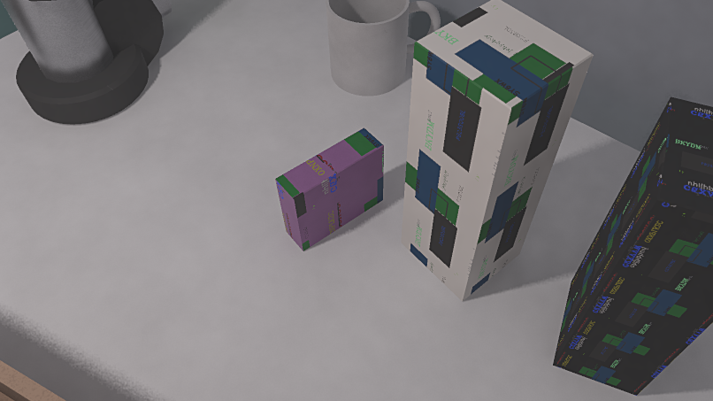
How much depth separates the spot at <58, 361> from the mug at <371, 45>? (in cm) Use a full sentence.
Answer:
How much farther the mug at <371, 45> is than the spot at <58, 361> from the camera: 11.8 cm.
Which of these two is further from the camera: the spot at <138, 142>, the box at <332, 188>? Use a full sentence.
Answer:
Comparing the box at <332, 188> and the spot at <138, 142>, the more distant object is the spot at <138, 142>.
How much farther into the scene does the spot at <207, 173> lie than the spot at <631, 180>? (in cm) Use a full sentence.
Answer:
The spot at <207, 173> is farther from the camera than the spot at <631, 180> by 20.2 cm.
Estimate how far from the lens the spot at <650, 309> is. (in cm) Tell me briefly.
Answer:
The spot at <650, 309> sits 33.0 cm from the camera.
the depth at the spot at <200, 400>? (in cm) Use a full sentence.
Answer:
Seen from the camera, the spot at <200, 400> lies at a depth of 41.8 cm.
How far is the box at <332, 188> from the mug at <371, 45>? (in cm) Use a full sentence.
Answer:
In the real scene, the box at <332, 188> and the mug at <371, 45> are separated by 17.5 cm, point to point.
i need the depth for the spot at <586, 123>
(in cm) Use a full sentence.
Answer:
Looking through the camera, the spot at <586, 123> is about 64.9 cm away.
